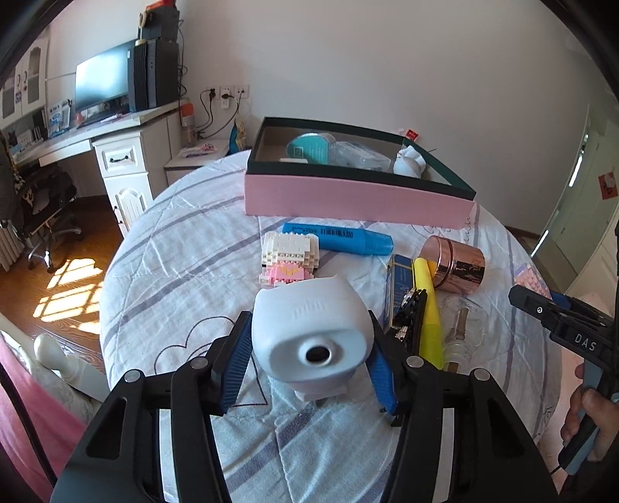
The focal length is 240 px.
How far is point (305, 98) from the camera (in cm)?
116.0
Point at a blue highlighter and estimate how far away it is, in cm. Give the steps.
Location: (341, 238)
Opposite edges: (280, 230), (393, 246)
Size in the image = √((393 − 280)² + (246 − 230)²) = 114 px
Physical size ≈ 10.5 cm
Depth = focal length × physical size / size in the image = 240 × 10.5 / 114 = 22.1 cm
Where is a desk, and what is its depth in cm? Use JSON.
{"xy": [115, 135], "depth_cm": 68.5}
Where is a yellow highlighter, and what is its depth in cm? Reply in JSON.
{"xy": [430, 309], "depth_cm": 14.7}
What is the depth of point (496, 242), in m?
0.27
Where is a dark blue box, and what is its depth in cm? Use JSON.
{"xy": [398, 286], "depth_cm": 17.3}
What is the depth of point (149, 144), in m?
0.81
